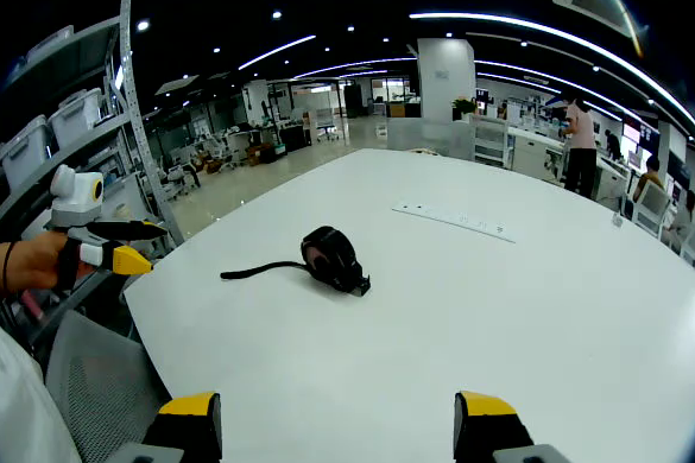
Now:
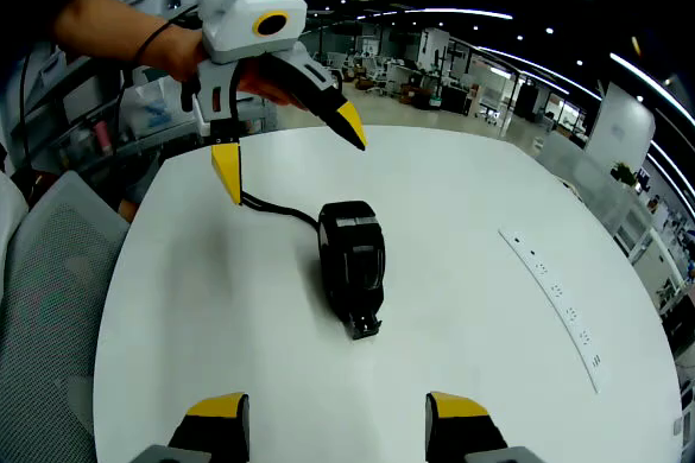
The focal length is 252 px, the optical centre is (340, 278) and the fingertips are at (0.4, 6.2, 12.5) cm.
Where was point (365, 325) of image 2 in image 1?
[362, 284]
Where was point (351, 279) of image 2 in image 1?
[344, 264]
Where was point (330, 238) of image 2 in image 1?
[321, 250]
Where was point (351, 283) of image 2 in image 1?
[345, 266]
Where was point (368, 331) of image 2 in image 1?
[366, 285]
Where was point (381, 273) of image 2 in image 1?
[353, 256]
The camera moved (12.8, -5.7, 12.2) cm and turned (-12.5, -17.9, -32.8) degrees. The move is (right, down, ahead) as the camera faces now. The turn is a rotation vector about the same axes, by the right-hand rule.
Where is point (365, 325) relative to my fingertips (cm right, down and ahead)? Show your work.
In image 1: (362, 284)
Lens distortion: small
With the camera's turn undone = (362, 284) rotated by (12.5, 17.9, 32.8) degrees = (452, 265)
Disparity in x = 452 - 365 = 87 px
Pixels from centre = 452 - 340 = 112 px
Depth = (focal length × move right - pixels from centre × move ahead) / disparity = (252 × 12.8 - 112 × 12.2) / 87 = (3225.6 - 1366.4) / 87 = 1859.2 / 87 = 21.4 cm
Right of the camera = (x - centre x) × depth / focal length = (365 - 340) × 21.4 / 252 = 2.1 cm
Down from the camera = (y - centre y) × depth / focal length = (325 - 278) × 21.4 / 252 = 4.0 cm
From the fingertips = (right, down, depth) - fingertips = (2.1, 4.0, 21.4) - (0.4, 6.2, 12.5) = (1.7, -2.2, 8.9) cm
If I closed now, would that point be between the fingertips? no
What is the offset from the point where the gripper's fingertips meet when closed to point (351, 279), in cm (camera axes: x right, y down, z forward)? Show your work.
In image 1: (344, 264)
Lens distortion: small
With the camera's turn undone = (344, 264) rotated by (12.5, 17.9, 32.8) degrees = (448, 236)
Disparity in x = 448 - 351 = 97 px
Pixels from centre = 448 - 340 = 108 px
Depth = (focal length × move right - pixels from centre × move ahead) / disparity = (252 × 12.8 - 108 × 12.2) / 97 = (3225.6 - 1317.6) / 97 = 1908 / 97 = 19.7 cm
Right of the camera = (x - centre x) × depth / focal length = (351 - 340) × 19.7 / 252 = 0.9 cm
Down from the camera = (y - centre y) × depth / focal length = (279 - 278) × 19.7 / 252 = 0.1 cm
From the fingertips = (right, down, depth) - fingertips = (0.9, 0.1, 19.7) - (0.4, 6.2, 12.5) = (0.5, -6.1, 7.2) cm
If I closed now, would that point be between the fingertips? no
